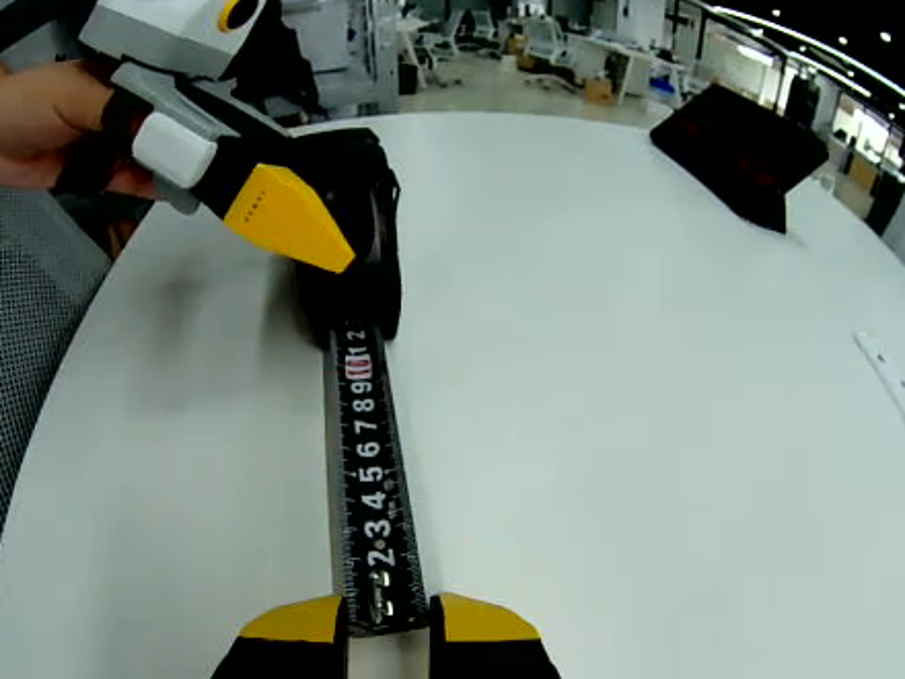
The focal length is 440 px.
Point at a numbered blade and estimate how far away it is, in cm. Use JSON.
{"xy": [377, 581], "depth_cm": 11.2}
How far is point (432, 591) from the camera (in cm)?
13.4
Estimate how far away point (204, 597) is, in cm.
13.3
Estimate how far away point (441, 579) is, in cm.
13.7
